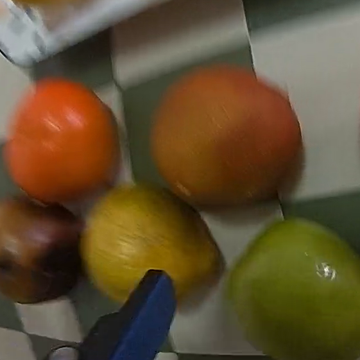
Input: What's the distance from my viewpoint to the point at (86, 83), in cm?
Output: 23.3
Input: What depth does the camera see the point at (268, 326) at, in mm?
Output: 134
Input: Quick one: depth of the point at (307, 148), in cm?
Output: 16.4
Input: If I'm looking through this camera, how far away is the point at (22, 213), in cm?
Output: 20.7
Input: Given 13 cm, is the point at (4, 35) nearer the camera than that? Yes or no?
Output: No
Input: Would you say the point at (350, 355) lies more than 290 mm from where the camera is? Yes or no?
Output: No
